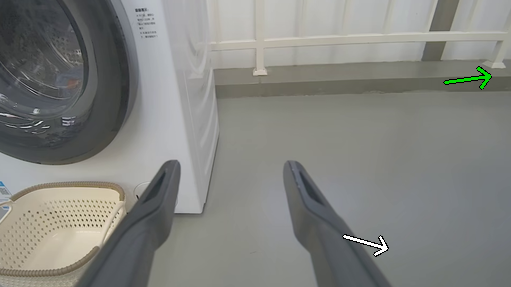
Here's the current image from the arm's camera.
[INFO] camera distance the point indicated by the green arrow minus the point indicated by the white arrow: 0.515 meters
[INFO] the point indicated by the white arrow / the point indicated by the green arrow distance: 0.941 meters
